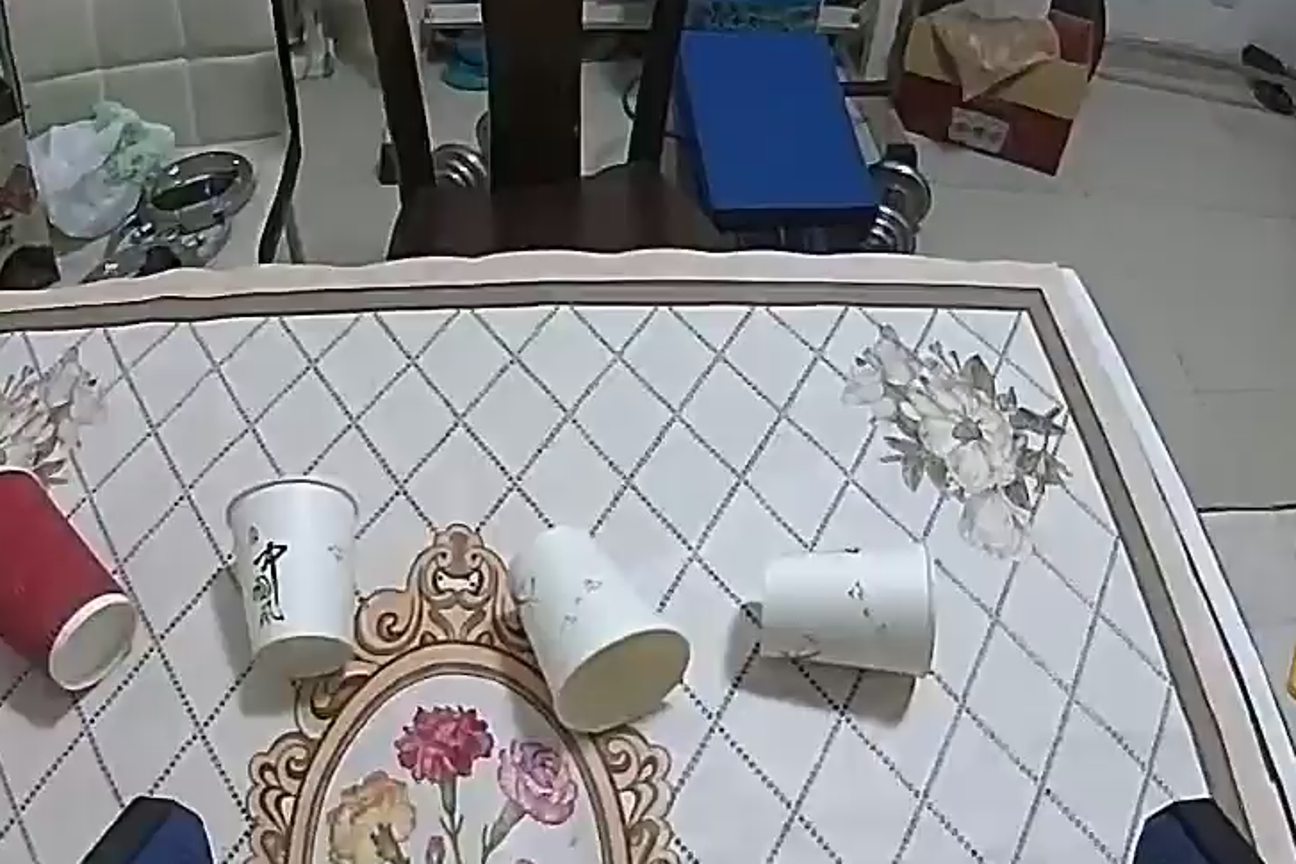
Question: After an up-down flip of the picture, where would the white paper cup located at (x=606, y=661) sit relative to the white printed cup located at (x=863, y=613): right or left?
Answer: left

Question: Camera's view: is rightward or leftward the way to push the white paper cup located at (x=606, y=661) so it ends up touching the white printed cup located at (x=863, y=613)?
Answer: rightward

